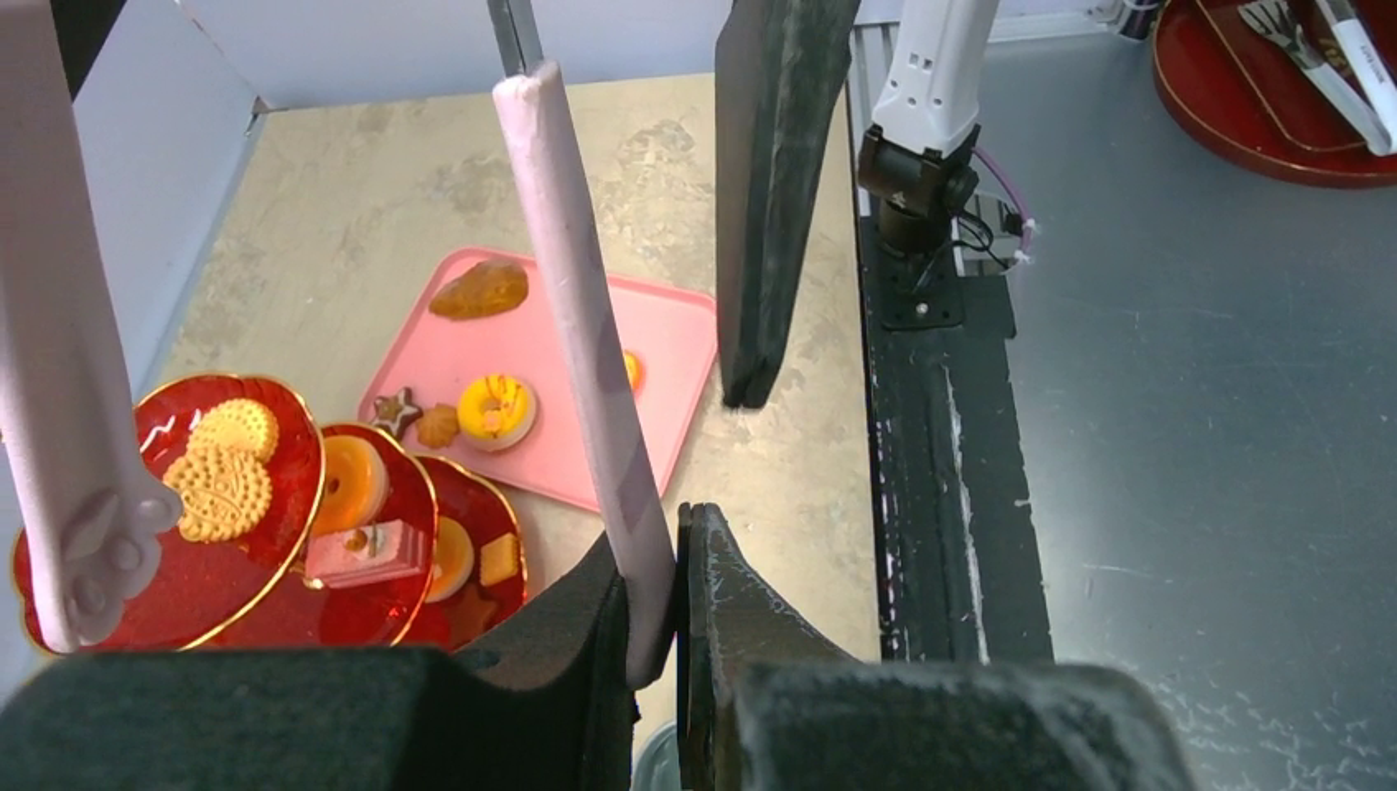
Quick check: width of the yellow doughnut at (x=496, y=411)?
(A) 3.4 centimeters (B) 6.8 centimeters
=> (B)
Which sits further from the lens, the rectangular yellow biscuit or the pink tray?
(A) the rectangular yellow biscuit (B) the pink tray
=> (B)
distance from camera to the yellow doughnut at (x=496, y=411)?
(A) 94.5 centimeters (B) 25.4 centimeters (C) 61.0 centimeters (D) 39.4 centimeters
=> (C)
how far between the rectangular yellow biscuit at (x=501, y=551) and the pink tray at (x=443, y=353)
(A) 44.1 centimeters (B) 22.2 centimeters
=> (B)
